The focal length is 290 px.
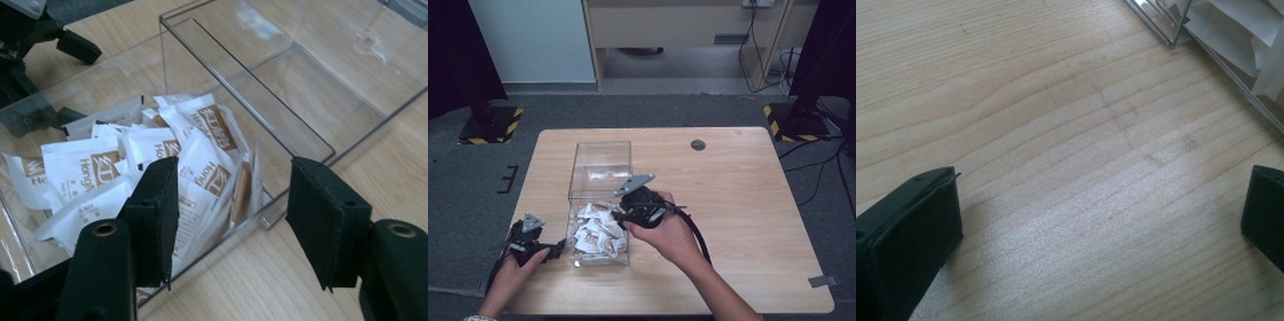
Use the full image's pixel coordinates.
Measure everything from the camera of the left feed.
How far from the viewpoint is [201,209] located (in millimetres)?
198

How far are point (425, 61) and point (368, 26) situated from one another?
62 mm

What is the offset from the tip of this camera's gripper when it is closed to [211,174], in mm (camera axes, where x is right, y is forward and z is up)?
(-9, 99, -4)

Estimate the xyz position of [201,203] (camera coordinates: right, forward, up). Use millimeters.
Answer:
(-9, 200, -30)

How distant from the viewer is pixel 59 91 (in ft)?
0.675

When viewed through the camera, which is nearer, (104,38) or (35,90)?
(35,90)

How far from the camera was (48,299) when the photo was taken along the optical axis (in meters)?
0.062

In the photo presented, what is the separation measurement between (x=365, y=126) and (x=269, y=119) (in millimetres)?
181

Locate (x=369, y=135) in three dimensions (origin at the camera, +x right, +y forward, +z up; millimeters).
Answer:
(92, 173, 15)

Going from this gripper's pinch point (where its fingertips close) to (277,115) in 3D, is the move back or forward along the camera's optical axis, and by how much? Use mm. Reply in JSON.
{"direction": "forward", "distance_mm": 69}

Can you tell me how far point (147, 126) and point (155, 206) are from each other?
0.171 m

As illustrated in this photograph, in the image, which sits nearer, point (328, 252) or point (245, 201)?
point (328, 252)

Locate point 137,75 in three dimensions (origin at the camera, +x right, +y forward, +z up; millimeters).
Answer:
(-68, 256, 75)

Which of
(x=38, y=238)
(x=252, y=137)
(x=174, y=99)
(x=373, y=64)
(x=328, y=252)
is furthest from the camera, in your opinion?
(x=373, y=64)

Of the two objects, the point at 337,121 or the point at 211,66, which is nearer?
the point at 211,66

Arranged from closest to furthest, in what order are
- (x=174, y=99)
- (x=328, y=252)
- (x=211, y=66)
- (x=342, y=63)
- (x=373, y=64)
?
(x=328, y=252), (x=211, y=66), (x=174, y=99), (x=373, y=64), (x=342, y=63)

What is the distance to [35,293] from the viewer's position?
60 mm

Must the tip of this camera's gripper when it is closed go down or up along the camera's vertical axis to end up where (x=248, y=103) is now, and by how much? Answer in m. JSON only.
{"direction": "up", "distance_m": 0.040}

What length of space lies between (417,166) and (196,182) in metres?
0.234

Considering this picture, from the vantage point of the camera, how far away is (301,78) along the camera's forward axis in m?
0.337

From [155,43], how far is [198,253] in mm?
179

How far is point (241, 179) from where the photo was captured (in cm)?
19.6

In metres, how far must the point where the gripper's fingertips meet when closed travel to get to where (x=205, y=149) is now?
0.102

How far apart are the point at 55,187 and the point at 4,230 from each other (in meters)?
0.042

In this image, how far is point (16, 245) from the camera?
149 millimetres

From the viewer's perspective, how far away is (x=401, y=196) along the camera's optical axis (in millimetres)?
276

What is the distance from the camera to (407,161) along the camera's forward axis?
0.295 metres
